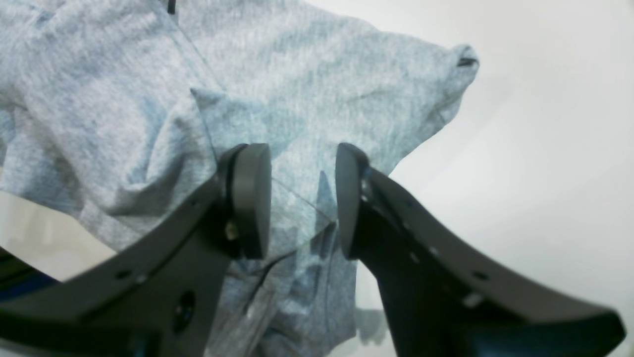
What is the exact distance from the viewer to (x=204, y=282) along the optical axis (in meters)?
0.080

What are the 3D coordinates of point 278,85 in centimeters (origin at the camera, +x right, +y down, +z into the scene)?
(-2.0, -5.0, 14.5)

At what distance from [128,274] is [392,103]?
0.426 feet

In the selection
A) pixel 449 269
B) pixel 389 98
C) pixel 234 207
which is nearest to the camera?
pixel 449 269

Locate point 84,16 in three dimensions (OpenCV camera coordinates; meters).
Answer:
(-0.118, -0.082, 0.135)

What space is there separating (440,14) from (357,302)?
192 millimetres

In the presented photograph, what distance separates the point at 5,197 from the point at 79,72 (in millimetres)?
107

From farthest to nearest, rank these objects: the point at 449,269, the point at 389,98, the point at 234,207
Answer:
the point at 389,98, the point at 234,207, the point at 449,269

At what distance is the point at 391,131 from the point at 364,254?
73 millimetres

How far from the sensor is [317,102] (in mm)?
144

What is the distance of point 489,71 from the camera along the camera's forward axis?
17.5cm

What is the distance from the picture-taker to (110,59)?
13.9 centimetres

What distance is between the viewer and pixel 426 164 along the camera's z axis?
0.176 metres

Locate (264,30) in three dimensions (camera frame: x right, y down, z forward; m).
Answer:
(-0.028, -0.081, 0.148)

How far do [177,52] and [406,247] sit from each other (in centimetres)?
14.9

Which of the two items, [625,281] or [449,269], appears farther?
[625,281]

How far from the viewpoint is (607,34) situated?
0.583ft

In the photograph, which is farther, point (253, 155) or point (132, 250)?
point (253, 155)

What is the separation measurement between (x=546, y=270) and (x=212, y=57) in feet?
0.827

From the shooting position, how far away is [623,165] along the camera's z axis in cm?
18.3

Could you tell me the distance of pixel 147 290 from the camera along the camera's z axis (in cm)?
5.5

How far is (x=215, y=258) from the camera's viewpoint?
86 mm

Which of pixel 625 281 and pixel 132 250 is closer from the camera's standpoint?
pixel 132 250
